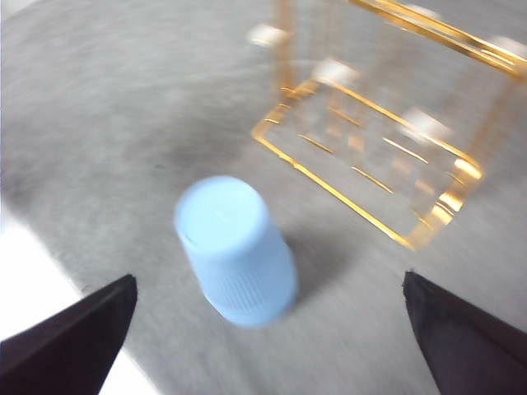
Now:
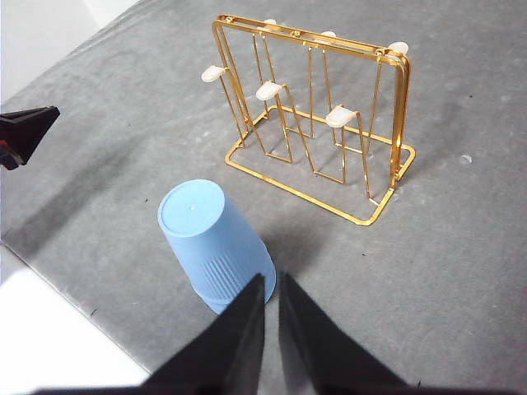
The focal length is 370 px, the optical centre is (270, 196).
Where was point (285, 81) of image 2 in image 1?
[334, 49]
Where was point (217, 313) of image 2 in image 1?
[226, 319]
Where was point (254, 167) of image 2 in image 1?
[286, 148]
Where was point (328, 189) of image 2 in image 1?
[367, 192]
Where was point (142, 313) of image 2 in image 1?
[139, 300]
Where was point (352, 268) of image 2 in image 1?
[384, 293]
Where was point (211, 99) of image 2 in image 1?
[247, 56]
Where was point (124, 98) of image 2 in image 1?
[146, 37]
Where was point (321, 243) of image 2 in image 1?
[351, 256]
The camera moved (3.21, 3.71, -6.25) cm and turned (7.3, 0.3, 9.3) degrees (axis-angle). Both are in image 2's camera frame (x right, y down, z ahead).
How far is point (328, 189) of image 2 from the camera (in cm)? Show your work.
In image 1: (367, 192)
Lens distortion: small
Corrected for the turn = (367, 192) rotated by (-7.3, -0.3, -9.3) degrees = (367, 224)
Disparity in x = 367 - 328 = 39 px
Pixels from centre = 367 - 270 = 97 px
Depth = (focal length * move right - pixels from centre * move ahead) / disparity = (370 * 3.21 - 97 * (-6.25)) / 39 = (1187.7 - (-606.25)) / 39 = 1793.95 / 39 = 46.0 cm
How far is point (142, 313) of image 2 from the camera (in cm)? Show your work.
In image 1: (139, 300)
Lens distortion: small
Corrected for the turn = (139, 300) rotated by (-7.3, -0.3, -9.3) degrees = (154, 375)
Disparity in y = 375 - 313 = 62 px
Pixels from centre = 375 - 196 = 179 px
Depth = (focal length * move down - pixels from centre * move ahead) / disparity = (370 * 3.71 - 179 * (-6.25)) / 62 = (1372.7 - (-1118.75)) / 62 = 2491.45 / 62 = 40.2 cm
